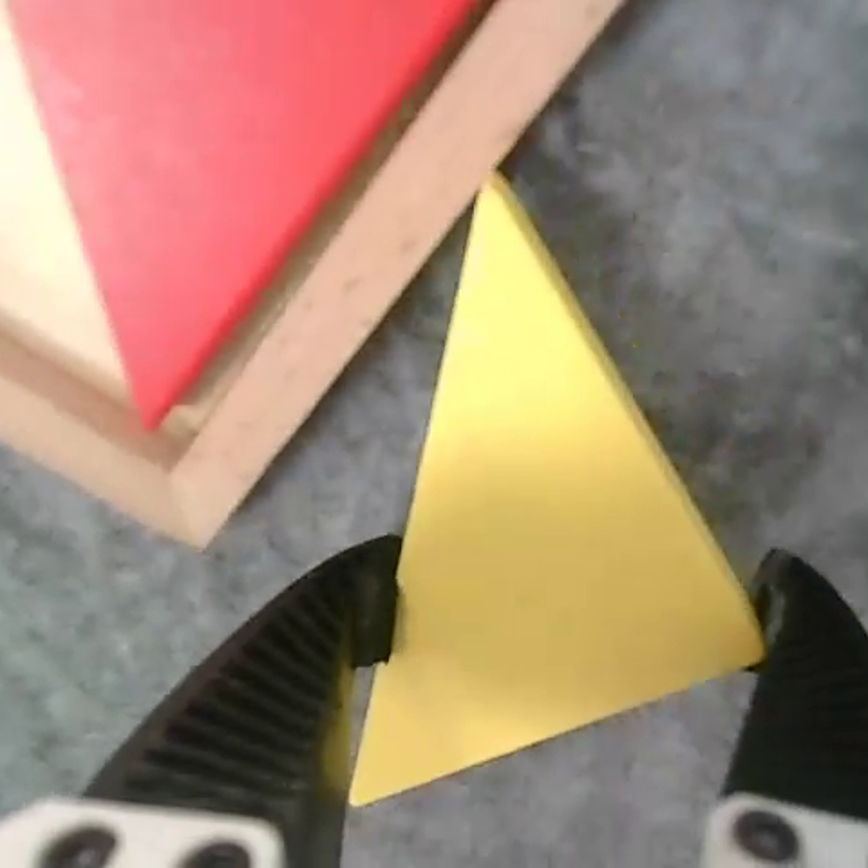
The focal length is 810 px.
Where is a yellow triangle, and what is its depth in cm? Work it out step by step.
Location: (574, 595)
Edge pixels: (416, 489), (722, 554)
Apparent size = √((722 − 416)² + (554 − 489)²) = 313 px
Real size ≈ 4.1 cm
Distance from the camera = focal length × real size / apparent size = 810 × 4.1 / 313 = 10.6 cm
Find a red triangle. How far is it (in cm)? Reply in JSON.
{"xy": [205, 122], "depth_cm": 9.2}
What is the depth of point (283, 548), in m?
0.126
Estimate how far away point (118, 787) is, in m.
0.079
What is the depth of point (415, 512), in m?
0.113
